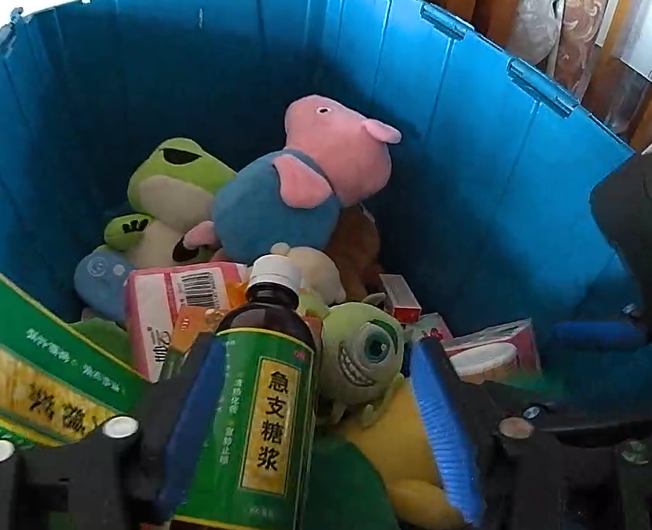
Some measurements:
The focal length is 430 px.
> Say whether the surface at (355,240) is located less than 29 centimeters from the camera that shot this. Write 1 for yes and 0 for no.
0
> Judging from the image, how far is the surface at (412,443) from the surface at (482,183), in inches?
8.0
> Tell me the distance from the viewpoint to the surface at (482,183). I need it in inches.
12.8
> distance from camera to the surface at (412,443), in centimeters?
24.0
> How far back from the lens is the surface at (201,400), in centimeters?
9.3
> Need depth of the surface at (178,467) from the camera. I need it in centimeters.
7.5
